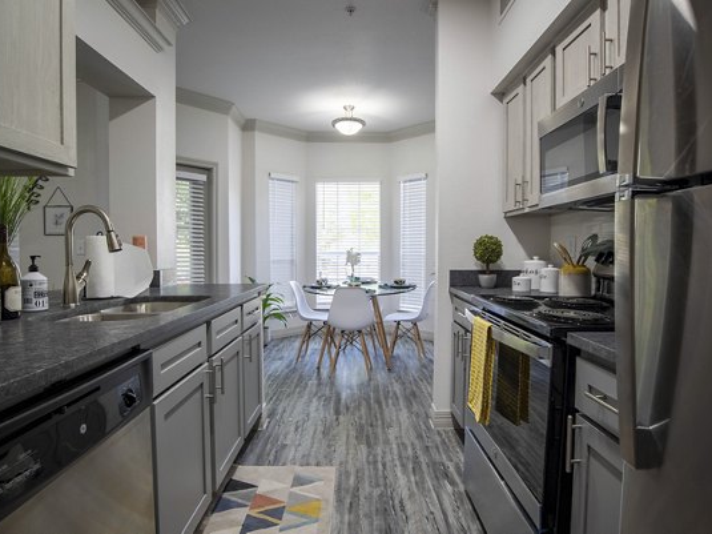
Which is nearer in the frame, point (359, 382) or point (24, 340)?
point (24, 340)

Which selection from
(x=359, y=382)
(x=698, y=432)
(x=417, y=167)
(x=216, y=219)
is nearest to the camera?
(x=698, y=432)

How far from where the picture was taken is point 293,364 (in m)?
4.48

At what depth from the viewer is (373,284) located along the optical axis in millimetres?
4999

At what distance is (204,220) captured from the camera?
16.1ft

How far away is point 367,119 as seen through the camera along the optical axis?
17.9 feet

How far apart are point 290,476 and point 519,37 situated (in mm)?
2660

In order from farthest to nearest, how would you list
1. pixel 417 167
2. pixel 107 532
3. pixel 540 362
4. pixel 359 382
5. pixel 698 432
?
pixel 417 167 > pixel 359 382 > pixel 540 362 > pixel 107 532 > pixel 698 432

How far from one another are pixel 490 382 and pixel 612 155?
0.98 metres

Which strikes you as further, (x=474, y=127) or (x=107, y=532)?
(x=474, y=127)

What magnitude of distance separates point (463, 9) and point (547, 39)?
2.88ft

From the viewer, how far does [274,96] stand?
470 centimetres

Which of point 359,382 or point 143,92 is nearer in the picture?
point 143,92

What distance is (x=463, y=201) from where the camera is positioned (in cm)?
291

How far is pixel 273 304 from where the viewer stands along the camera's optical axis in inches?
225

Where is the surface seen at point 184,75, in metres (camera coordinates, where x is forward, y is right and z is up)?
(4.14, -1.63, 1.82)

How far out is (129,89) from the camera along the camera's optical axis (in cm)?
268

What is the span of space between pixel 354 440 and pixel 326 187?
4.06 meters

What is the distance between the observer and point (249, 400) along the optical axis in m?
2.52

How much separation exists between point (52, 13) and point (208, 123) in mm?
3591

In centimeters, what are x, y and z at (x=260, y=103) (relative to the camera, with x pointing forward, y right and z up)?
(490, -108, 184)

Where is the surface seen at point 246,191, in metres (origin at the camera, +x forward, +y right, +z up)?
(5.51, -1.38, 0.96)

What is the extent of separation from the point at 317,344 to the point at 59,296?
3.54 meters
